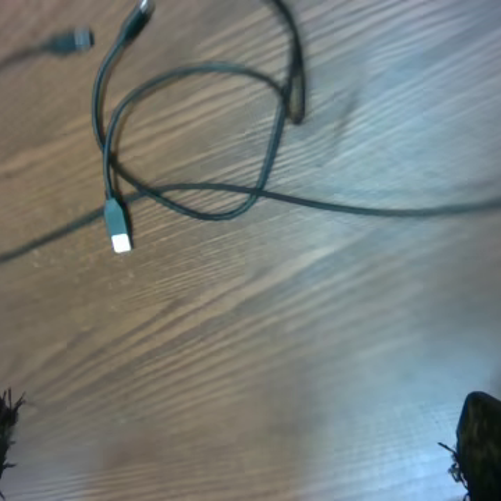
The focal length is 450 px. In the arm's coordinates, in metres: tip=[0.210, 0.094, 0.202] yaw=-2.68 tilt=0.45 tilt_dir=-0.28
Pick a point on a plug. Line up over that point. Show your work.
Plug: at (113, 210)
Going straight down, the gripper lands at: (354, 263)
Gap right in the image ≈ -0.181 m
Gap up in the image ≈ 0.032 m
Image right, in the arm's axes = (cos(yaw), sin(yaw)) = (cos(-2.68), sin(-2.68)) = (-0.895, -0.445)
Image up, in the arm's axes = (-sin(yaw), cos(yaw)) = (0.445, -0.895)
Move = gap right × image right + gap up × image up = -0.181 × (-0.895, -0.445) + 0.032 × (0.445, -0.895) = (0.176, 0.052) m
Goal = tip + move = (0.210, 0.094) + (0.176, 0.052) = (0.386, 0.146) m
Length of the move = √(0.176² + 0.052²) = 0.184 m
Lined up already (within 0.02 m)? 0.184 ≥ 0.02, so no
